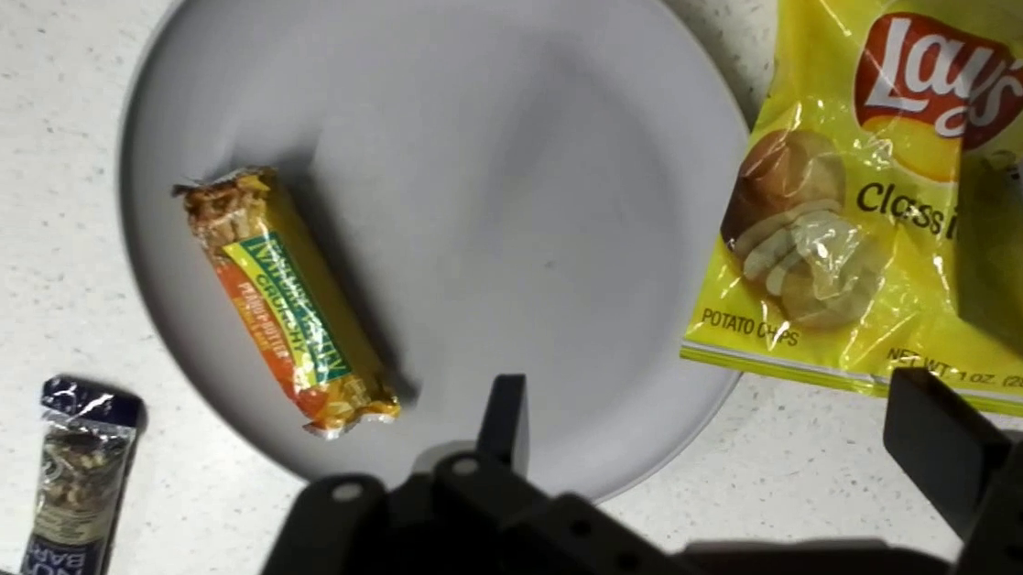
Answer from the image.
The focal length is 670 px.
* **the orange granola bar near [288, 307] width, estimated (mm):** 42
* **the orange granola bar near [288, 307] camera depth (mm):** 271
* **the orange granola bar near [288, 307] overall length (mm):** 117
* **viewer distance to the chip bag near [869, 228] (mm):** 218
